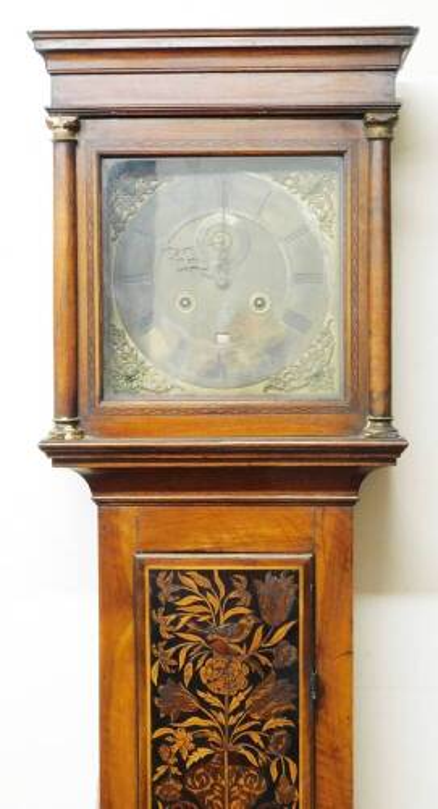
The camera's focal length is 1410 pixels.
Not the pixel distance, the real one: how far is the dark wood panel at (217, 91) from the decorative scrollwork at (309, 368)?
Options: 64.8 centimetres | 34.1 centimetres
34.1 centimetres
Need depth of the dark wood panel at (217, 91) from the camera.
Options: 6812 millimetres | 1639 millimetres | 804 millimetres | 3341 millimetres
1639 millimetres
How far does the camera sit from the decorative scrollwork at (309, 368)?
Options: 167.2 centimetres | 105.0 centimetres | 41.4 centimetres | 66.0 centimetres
167.2 centimetres
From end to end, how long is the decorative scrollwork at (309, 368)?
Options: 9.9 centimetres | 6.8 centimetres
9.9 centimetres
